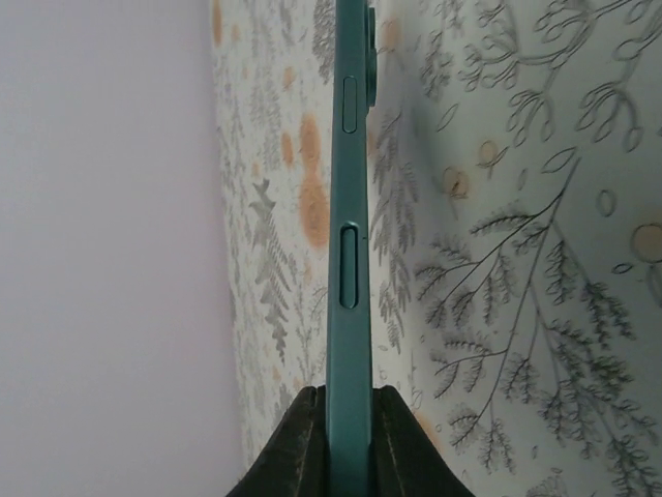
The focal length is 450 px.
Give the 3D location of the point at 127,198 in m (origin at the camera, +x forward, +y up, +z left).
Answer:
(0.478, 0.053, 0.216)

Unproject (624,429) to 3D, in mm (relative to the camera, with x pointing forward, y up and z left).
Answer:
(110, -45, -74)

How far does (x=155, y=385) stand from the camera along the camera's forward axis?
557 millimetres

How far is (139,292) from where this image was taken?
51.3cm

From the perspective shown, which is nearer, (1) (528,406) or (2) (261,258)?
(1) (528,406)

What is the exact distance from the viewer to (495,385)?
15.1 cm

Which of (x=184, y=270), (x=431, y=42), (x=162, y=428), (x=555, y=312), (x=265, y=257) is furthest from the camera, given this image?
(x=162, y=428)

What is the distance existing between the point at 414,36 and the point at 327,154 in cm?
9.1

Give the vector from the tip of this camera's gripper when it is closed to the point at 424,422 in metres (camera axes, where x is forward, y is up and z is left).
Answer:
(0.099, -0.042, -0.037)

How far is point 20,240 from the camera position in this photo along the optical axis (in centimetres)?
44.5

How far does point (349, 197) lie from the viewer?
95mm

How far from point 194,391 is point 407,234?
0.487 metres

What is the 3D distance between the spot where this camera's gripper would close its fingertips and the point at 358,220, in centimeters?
4.0

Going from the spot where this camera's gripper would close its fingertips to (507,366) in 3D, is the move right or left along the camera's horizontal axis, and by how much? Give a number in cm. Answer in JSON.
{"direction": "right", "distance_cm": 5.4}

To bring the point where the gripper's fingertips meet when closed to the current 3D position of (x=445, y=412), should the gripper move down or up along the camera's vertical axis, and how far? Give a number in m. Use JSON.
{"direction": "down", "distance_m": 0.032}

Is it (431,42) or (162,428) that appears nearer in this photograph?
(431,42)

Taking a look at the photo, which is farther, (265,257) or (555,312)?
(265,257)

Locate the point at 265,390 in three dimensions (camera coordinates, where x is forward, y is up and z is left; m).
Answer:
(0.456, -0.144, 0.067)

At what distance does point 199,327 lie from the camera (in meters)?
0.559

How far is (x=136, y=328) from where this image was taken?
1.720ft

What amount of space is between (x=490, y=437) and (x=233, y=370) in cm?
48.7

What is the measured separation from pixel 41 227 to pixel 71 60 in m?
0.164

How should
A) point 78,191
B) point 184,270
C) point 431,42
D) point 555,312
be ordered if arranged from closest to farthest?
1. point 555,312
2. point 431,42
3. point 78,191
4. point 184,270

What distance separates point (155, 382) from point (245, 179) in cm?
30.5

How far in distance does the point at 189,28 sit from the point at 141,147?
0.430ft

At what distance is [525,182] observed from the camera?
0.420ft

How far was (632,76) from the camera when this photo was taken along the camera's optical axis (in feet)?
0.319
